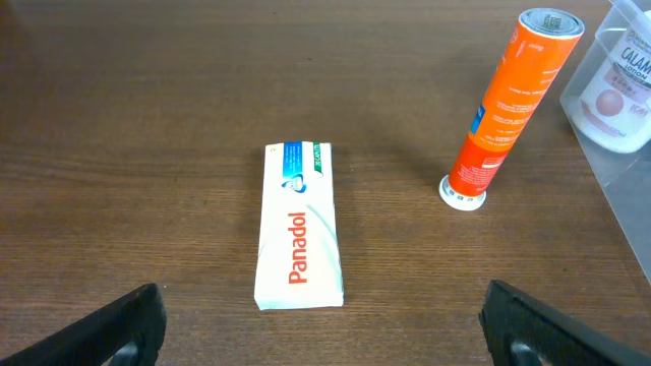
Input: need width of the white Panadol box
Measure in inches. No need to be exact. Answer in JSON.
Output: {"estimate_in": 2}
